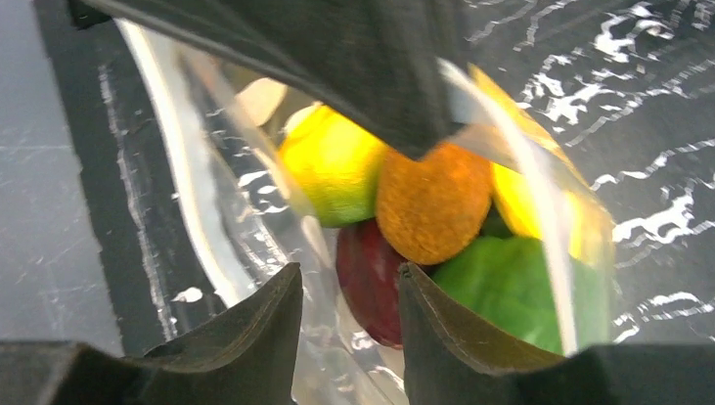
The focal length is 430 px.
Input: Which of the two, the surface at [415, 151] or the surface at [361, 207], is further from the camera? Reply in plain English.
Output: Out of the surface at [415, 151] and the surface at [361, 207], the one further from the camera is the surface at [361, 207].
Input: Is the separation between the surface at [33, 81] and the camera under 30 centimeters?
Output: nope
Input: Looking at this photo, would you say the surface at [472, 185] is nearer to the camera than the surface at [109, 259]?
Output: yep
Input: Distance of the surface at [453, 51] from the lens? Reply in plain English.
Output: The distance from the camera to the surface at [453, 51] is 7.7 centimeters.
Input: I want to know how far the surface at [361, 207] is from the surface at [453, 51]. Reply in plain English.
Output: Going straight from the surface at [361, 207] to the surface at [453, 51] covers 13.8 centimeters.
